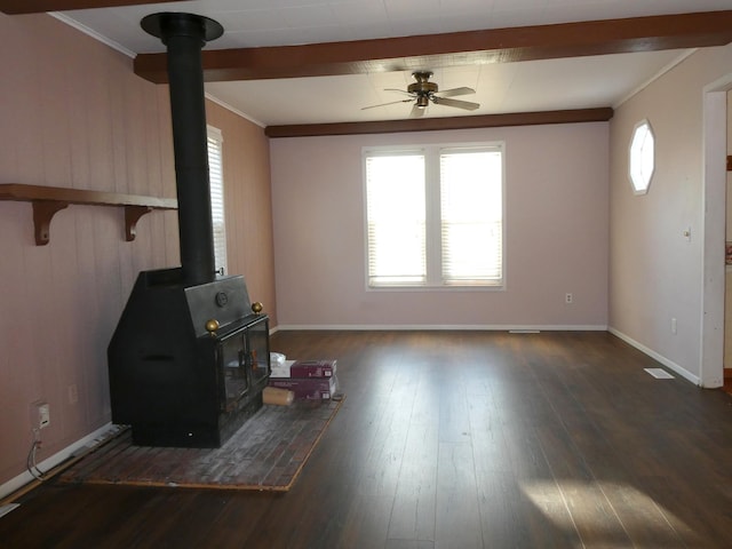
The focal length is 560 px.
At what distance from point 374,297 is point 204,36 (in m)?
4.15

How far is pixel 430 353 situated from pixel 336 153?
2867 mm

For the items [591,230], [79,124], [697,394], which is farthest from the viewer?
[591,230]

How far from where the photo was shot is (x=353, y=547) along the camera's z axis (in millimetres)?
2246

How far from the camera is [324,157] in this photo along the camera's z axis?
23.0 feet

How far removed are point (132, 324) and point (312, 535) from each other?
1646 millimetres

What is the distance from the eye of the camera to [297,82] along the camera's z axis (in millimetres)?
4867

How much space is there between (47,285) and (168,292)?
0.64 m

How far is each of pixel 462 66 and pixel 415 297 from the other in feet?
10.3

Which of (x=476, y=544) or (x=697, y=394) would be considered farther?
(x=697, y=394)

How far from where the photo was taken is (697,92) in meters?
4.15

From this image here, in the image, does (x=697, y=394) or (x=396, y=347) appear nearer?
(x=697, y=394)

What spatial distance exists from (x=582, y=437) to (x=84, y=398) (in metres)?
3.00

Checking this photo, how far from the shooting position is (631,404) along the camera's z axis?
153 inches

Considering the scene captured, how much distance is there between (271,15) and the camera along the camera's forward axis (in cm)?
332

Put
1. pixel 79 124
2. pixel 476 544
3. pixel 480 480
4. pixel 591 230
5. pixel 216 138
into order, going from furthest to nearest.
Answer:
pixel 591 230 → pixel 216 138 → pixel 79 124 → pixel 480 480 → pixel 476 544

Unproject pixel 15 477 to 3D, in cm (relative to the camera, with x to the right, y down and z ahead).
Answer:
(-178, 103, 282)

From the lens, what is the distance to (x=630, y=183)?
5.73 m

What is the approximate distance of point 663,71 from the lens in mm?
4719

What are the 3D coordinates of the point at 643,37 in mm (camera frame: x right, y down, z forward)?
(1713, -1466, 3436)

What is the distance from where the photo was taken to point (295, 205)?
7.10m

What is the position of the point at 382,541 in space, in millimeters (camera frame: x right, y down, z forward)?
(68, 1095, 2279)

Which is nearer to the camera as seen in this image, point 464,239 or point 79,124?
point 79,124
